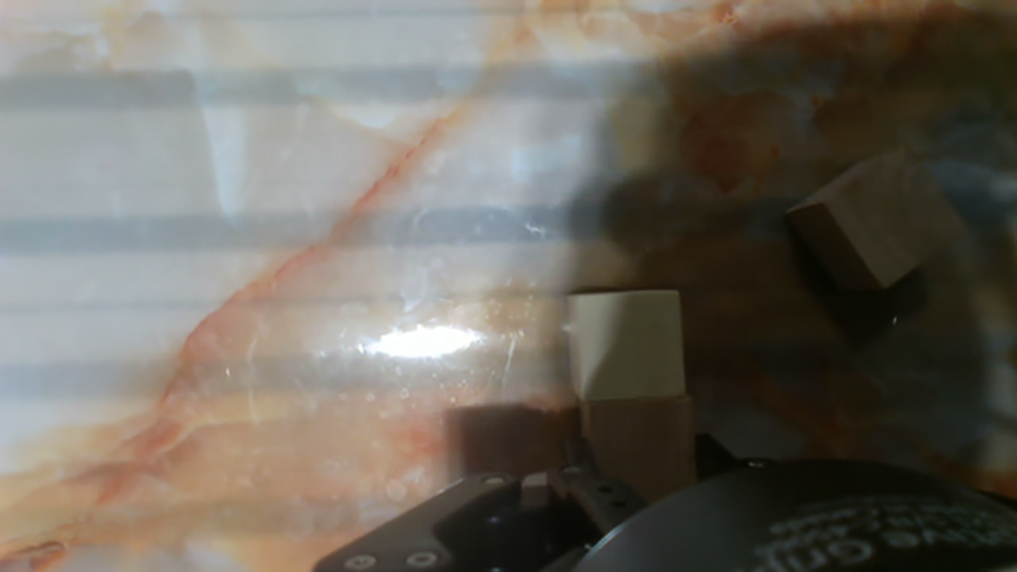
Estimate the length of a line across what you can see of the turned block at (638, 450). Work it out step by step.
True size ~ 2.6 cm
Edge pixels: (593, 453), (692, 447)
Apparent size = sqrt((692 - 593)**2 + (453 - 447)**2) = 99 px
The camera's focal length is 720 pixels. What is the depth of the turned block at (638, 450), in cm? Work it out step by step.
Distance from the camera = focal length * true size / apparent size = 720 * 2.6 / 99 = 18.9 cm
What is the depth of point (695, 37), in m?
0.230
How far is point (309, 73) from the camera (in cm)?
22.7
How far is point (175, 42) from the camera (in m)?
0.226
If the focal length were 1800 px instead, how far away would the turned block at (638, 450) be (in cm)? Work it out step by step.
Distance from the camera = focal length * true size / apparent size = 1800 * 2.6 / 99 = 47.3 cm
